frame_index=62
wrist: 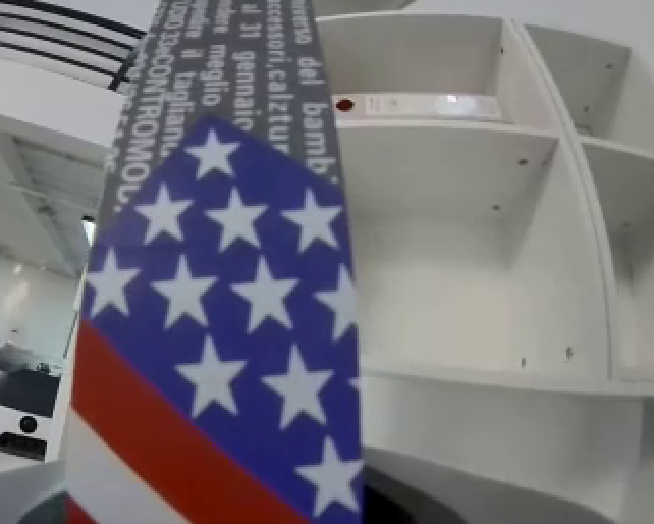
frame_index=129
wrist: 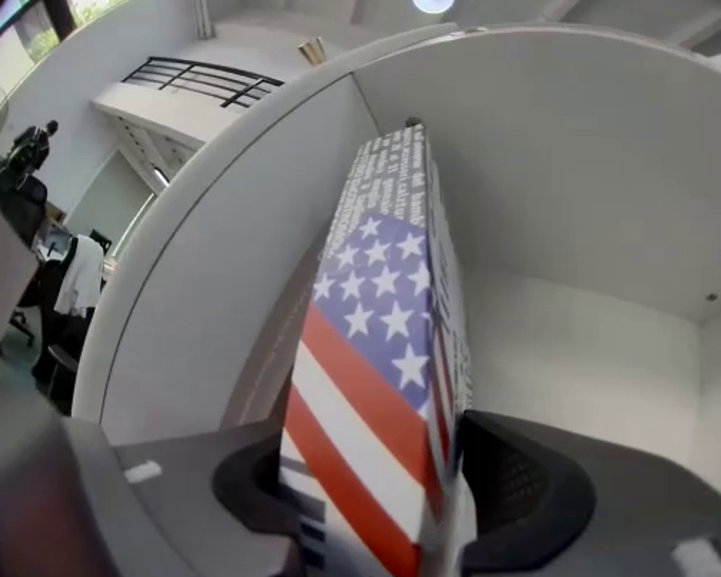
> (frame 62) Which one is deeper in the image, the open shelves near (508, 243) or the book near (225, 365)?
The open shelves.
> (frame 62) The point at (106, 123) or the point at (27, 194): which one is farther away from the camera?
The point at (27, 194).
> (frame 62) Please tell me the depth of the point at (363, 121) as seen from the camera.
0.44 metres.
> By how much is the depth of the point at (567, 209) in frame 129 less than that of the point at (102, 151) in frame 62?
1.51 metres.
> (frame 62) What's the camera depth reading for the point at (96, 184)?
2.34 metres.
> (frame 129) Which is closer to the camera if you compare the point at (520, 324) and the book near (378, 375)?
The book near (378, 375).
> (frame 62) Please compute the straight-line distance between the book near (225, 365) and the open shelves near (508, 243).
0.63 metres.
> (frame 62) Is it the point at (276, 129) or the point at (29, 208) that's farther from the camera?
The point at (29, 208).
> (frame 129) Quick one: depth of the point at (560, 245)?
0.16 metres.
